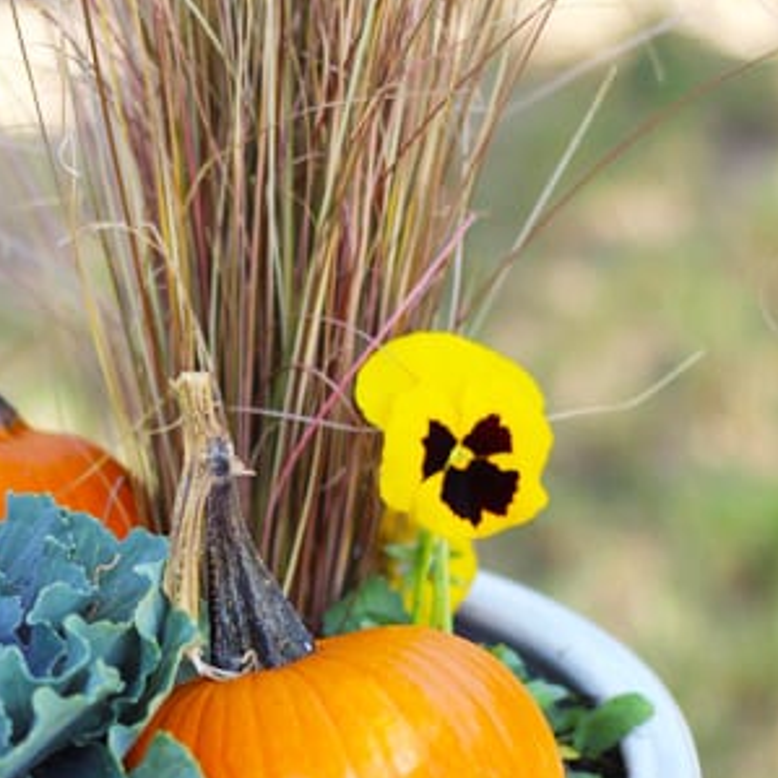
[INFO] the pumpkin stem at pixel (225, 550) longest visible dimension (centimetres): 9
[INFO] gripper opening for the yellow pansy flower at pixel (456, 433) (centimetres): 6
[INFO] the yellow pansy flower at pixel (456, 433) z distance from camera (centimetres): 87
